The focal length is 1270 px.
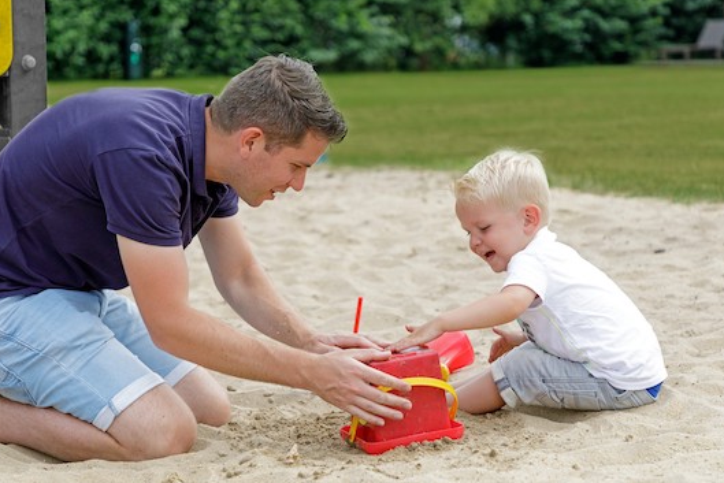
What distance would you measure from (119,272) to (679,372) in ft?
6.04

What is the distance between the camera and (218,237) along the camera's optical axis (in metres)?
4.04

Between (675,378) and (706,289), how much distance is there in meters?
1.28

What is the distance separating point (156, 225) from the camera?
322cm

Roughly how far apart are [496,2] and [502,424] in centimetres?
2552

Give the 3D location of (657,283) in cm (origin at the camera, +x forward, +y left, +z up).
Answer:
(542, -126, -18)

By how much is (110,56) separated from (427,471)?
20.2m

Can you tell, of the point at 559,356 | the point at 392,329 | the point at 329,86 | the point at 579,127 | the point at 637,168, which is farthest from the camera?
the point at 329,86

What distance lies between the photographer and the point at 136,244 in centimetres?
321

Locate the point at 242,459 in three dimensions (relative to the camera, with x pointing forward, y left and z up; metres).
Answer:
(3.44, 0.32, -0.59)

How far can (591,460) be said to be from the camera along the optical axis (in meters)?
3.28

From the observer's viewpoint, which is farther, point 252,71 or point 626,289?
point 626,289

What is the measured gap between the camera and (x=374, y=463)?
3346mm

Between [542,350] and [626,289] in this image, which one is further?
[626,289]

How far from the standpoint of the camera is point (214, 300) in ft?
18.1

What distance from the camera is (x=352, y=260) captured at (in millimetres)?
6082

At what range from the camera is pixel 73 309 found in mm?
3614

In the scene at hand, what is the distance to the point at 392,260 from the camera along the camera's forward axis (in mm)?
6084

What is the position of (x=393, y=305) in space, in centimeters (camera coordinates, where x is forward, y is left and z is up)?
(528, -13, -27)

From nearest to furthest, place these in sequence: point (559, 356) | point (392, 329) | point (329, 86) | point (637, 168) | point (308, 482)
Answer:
point (308, 482) < point (559, 356) < point (392, 329) < point (637, 168) < point (329, 86)

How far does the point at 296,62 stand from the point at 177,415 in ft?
3.41

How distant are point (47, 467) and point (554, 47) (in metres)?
26.8

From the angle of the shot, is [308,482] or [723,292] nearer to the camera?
[308,482]
